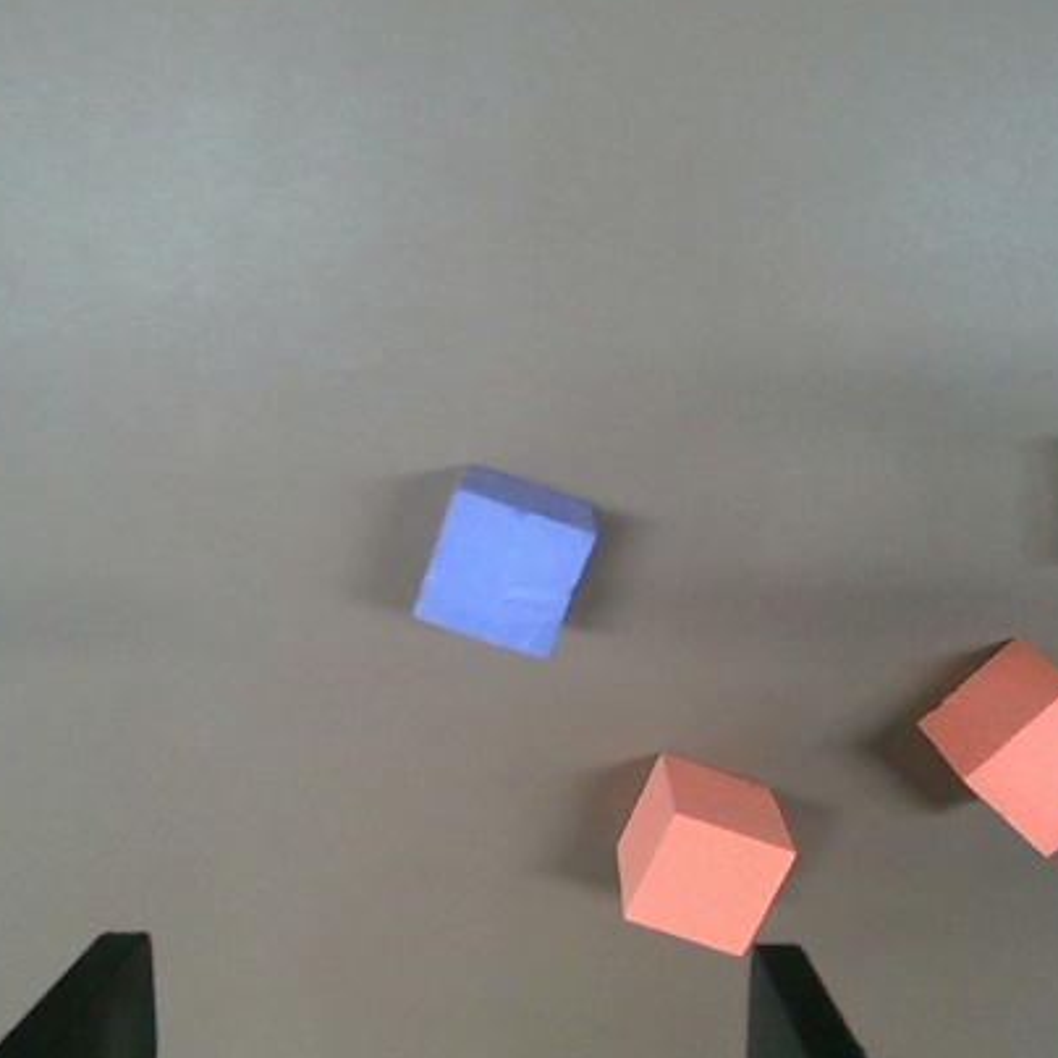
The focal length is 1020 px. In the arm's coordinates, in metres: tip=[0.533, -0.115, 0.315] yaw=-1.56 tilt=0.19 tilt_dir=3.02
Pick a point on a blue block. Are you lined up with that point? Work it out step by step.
Blue block: at (517, 540)
Going straight down, the gripper lands at: (506, 588)
Offset right in the picture ~ 0.004 m
Offset up in the picture ~ 0.020 m
Picture right, in the arm's axes = (cos(yaw), sin(yaw)) = (cos(-1.56), sin(-1.56)) = (0.011, -1.000)
Picture up, in the arm's axes = (-sin(yaw), cos(yaw)) = (1.000, 0.011)
Move = offset right * picture right + offset up * picture up = 0.004 * (0.011, -1.000) + 0.020 * (1.000, 0.011) = (0.020, -0.004) m
Goal = tip + move = (0.533, -0.115) + (0.020, -0.004) = (0.553, -0.119) m
Length of the move = sqrt(0.020**2 + (-0.004)**2) = 0.02040 m
Lined up (within 0.02 m)? 0.02040 >= 0.02, so no
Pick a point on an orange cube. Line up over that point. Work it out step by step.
Orange cube: at (708, 849)
Going straight down, the gripper lands at: (506, 588)
Offset right in the picture ~ 0.087 m
Offset up in the picture ~ -0.122 m
Picture right, in the arm's axes = (cos(yaw), sin(yaw)) = (cos(-1.56), sin(-1.56)) = (0.011, -1.000)
Picture up, in the arm's axes = (-sin(yaw), cos(yaw)) = (1.000, 0.011)
Move = offset right * picture right + offset up * picture up = 0.087 * (0.011, -1.000) + (-0.122) * (1.000, 0.011) = (-0.121, -0.088) m
Goal = tip + move = (0.533, -0.115) + (-0.121, -0.088) = (0.412, -0.203) m
Length of the move = sqrt((-0.121)**2 + (-0.088)**2) = 0.150 m
Lined up before moving (within 0.02 m)? 0.150 >= 0.02, so no
